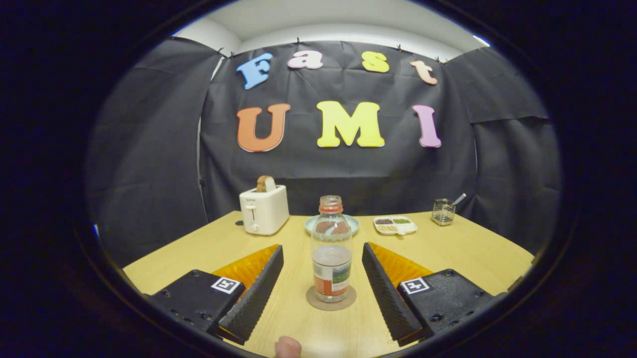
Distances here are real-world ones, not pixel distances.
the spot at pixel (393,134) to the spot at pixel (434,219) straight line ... 543 millimetres
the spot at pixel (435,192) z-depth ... 807 millimetres
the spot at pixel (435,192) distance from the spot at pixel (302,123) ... 886 millimetres
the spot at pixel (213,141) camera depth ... 763 millimetres
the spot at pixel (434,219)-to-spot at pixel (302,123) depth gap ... 229 millimetres
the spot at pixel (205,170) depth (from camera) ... 790 millimetres
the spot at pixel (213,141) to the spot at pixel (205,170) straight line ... 202 millimetres
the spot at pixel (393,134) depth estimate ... 792 millimetres
